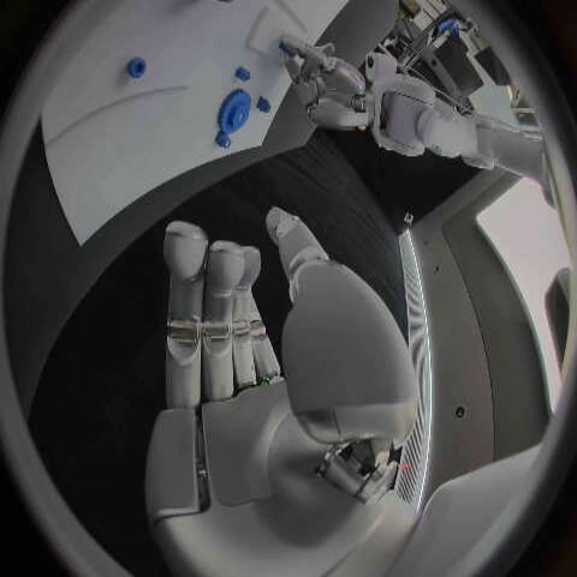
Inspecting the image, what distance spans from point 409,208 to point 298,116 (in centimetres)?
281.4

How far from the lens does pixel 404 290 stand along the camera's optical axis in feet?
5.38

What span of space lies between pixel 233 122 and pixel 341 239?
116.8cm

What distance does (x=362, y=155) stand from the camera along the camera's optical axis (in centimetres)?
205.7

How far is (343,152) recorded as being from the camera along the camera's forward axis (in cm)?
216.0

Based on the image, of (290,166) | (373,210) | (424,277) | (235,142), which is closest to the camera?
(235,142)

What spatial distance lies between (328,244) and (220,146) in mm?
984

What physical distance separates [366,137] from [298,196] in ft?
6.18

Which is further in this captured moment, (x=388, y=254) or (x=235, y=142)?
(x=388, y=254)

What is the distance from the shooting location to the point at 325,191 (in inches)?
53.47

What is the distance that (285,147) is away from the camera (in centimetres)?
48.7

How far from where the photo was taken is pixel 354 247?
127.0 cm

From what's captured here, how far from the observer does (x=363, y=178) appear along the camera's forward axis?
224.9cm

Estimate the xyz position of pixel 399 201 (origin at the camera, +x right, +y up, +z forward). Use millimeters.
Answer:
(1977, 1170, 2145)

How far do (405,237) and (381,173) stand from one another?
0.95 metres

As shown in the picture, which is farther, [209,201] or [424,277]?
[424,277]

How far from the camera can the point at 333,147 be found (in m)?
2.09

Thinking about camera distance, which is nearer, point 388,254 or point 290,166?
point 290,166

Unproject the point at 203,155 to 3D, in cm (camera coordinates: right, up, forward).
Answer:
(-12.6, 16.9, 20.6)

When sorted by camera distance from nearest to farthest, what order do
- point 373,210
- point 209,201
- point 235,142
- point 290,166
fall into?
1. point 235,142
2. point 209,201
3. point 290,166
4. point 373,210

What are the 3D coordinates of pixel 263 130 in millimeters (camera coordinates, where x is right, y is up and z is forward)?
(-42, 282, 293)

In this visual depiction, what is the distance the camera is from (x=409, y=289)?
1597 millimetres

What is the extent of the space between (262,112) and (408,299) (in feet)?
6.59
